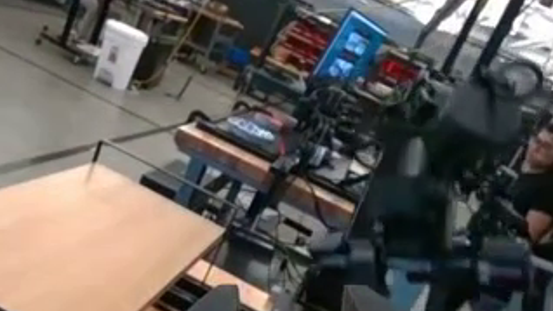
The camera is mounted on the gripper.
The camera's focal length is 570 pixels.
**Question:** Please identify which of the spot at pixel column 91, row 249 and the spot at pixel column 202, row 25 is nearest the camera.
**Answer:** spot at pixel column 91, row 249

**Question:** Out of the spot at pixel column 37, row 125 and the spot at pixel column 242, row 46, which one is the farther away?
**Answer:** spot at pixel column 242, row 46

**Question:** Looking at this photo, what's the depth of the spot at pixel column 131, row 80, in centimetres?
**Answer:** 534

**Question:** How far back from the lens is the spot at pixel column 449, row 181, in centimetres?
**Answer:** 48

**Question:** Depth reading at the spot at pixel column 61, row 219, in centimetres?
**Answer:** 54

**Question:** what is distance between the spot at pixel column 242, row 46 and the spot at pixel column 449, row 181
Answer in centimetres.
**Answer:** 498

